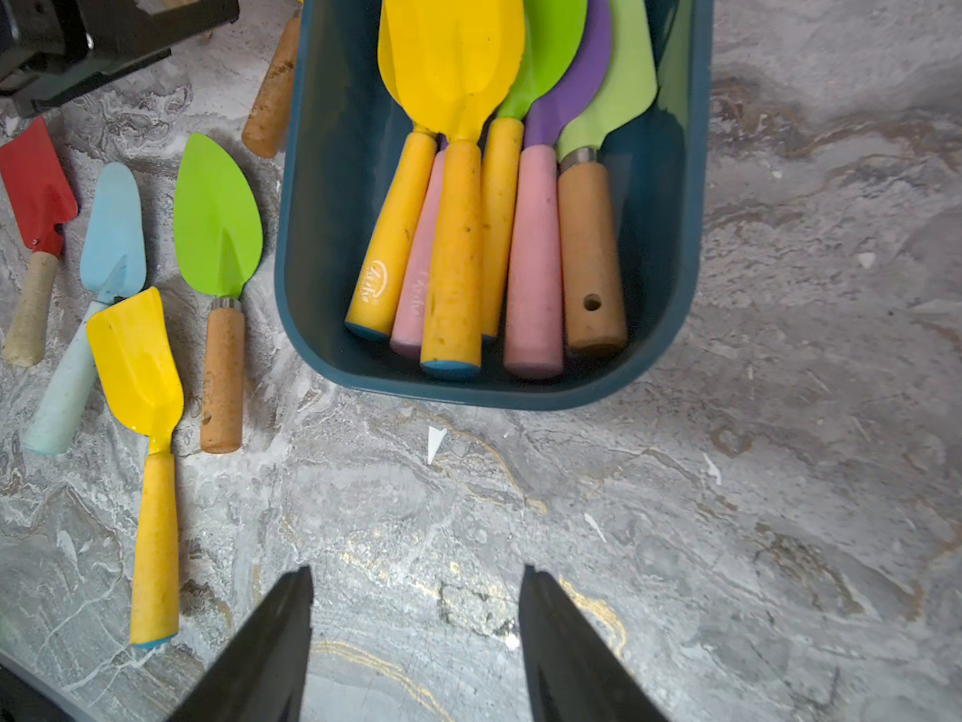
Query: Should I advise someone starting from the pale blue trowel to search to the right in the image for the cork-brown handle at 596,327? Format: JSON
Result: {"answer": "yes"}
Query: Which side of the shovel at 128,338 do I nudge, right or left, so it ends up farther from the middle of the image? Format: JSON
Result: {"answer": "right"}
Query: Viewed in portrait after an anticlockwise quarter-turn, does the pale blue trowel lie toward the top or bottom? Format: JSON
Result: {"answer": "bottom"}
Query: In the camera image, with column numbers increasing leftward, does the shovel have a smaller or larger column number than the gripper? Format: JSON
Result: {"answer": "larger"}
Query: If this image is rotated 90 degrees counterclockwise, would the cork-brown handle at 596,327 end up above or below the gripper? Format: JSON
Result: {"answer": "above"}
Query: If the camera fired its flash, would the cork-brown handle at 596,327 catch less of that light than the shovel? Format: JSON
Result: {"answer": "no"}
